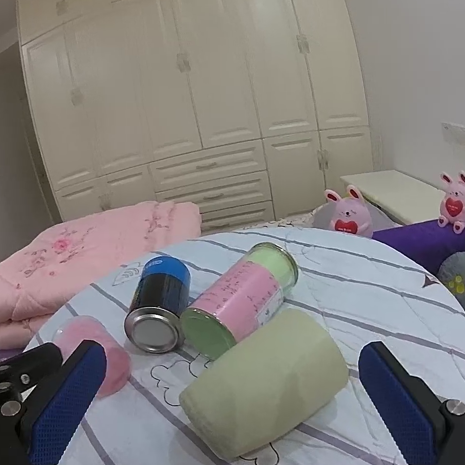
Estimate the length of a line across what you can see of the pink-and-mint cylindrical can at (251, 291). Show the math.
True size ≈ 14.1 cm
Opposite edges: (192, 345), (291, 256)
Size in pixels = √((291 − 192)² + (345 − 256)²) = 133 px
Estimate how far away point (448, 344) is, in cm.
21.7
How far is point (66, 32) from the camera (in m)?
1.445
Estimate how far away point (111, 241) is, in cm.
114.0
